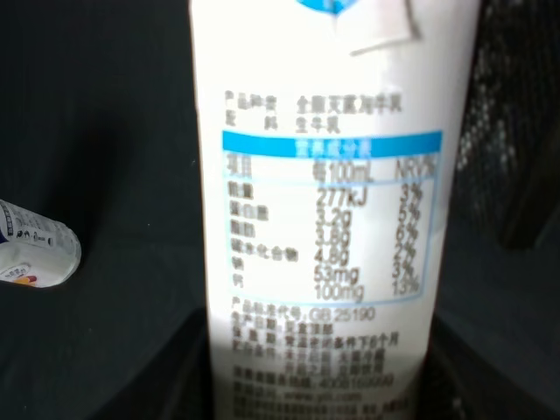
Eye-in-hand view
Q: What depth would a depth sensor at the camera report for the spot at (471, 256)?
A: About 37 cm.
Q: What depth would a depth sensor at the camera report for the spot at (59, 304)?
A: About 39 cm.
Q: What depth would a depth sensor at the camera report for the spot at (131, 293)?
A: About 39 cm.
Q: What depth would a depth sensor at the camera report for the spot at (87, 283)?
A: About 39 cm.
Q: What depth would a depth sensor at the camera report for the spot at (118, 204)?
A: About 40 cm.
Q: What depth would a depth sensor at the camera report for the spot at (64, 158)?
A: About 41 cm.
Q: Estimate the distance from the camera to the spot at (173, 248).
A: About 39 cm.
